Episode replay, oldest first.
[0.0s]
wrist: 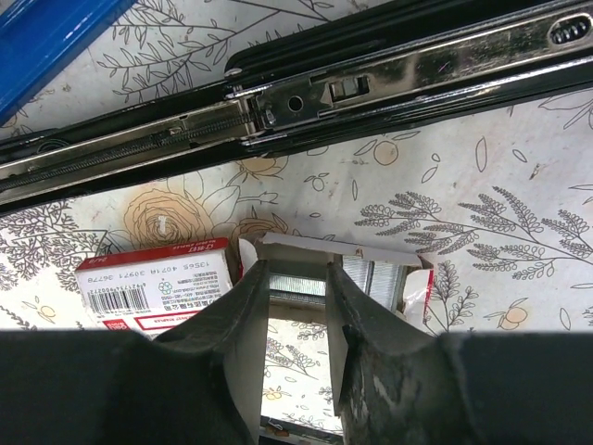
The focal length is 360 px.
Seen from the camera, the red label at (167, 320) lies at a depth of 16.0 centimetres.
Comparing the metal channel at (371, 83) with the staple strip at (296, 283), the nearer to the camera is the metal channel.
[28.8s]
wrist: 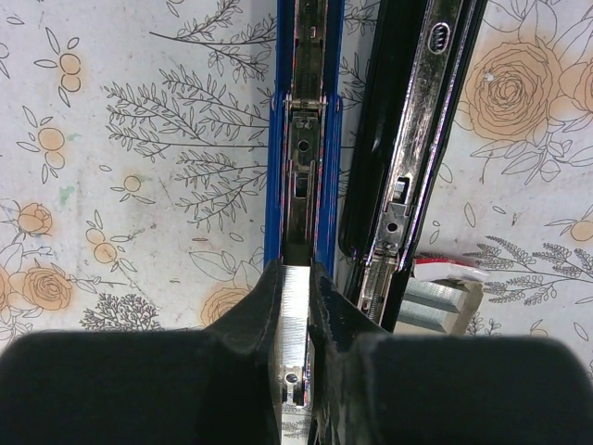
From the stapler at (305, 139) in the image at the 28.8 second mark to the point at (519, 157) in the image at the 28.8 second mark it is 10.2 centimetres.
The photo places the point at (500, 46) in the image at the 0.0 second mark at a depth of 9.2 centimetres.
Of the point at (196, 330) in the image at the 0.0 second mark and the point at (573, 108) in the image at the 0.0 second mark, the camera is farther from the point at (573, 108) in the image at the 0.0 second mark.
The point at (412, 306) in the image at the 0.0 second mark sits 15.6 centimetres from the camera.
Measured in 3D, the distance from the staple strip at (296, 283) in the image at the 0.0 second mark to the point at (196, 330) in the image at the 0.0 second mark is 8.0 centimetres.
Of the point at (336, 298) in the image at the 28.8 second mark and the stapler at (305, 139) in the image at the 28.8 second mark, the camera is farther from the stapler at (305, 139) in the image at the 28.8 second mark.
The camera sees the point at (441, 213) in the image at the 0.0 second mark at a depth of 14.5 centimetres.
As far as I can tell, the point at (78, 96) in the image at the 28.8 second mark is 16.6 centimetres from the camera.
